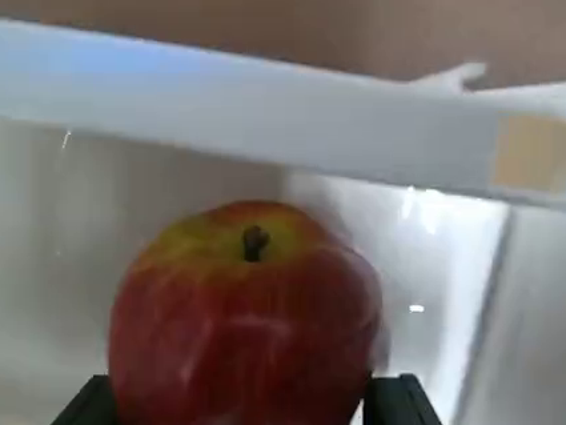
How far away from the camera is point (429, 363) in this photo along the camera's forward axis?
0.587 feet

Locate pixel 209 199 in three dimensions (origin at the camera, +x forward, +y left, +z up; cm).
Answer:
(17.4, 2.5, 0.4)

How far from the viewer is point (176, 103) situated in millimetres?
61

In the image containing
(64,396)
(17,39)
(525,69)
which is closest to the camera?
(17,39)

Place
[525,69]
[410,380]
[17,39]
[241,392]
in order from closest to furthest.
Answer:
[17,39] → [241,392] → [410,380] → [525,69]

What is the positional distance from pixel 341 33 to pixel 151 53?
11.2 centimetres

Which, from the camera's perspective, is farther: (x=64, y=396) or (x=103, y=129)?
(x=64, y=396)

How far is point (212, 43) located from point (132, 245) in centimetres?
7.3

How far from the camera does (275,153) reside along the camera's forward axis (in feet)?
0.199

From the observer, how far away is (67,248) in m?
0.182

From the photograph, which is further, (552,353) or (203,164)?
(203,164)

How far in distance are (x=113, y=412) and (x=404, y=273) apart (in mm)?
101

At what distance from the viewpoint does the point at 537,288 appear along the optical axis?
0.150m

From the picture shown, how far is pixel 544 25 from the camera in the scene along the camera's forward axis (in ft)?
0.508

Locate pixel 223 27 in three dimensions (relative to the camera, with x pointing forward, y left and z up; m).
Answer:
(0.163, 0.019, 0.058)

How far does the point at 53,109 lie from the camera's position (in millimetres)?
63

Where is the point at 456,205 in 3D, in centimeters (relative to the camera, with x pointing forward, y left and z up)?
(16.7, -5.6, 0.2)

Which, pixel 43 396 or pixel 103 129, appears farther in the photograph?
pixel 43 396

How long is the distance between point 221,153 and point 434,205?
0.392ft

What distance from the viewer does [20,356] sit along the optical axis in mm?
192

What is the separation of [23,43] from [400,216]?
130 millimetres

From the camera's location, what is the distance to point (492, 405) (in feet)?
0.545

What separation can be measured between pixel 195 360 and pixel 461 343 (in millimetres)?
113
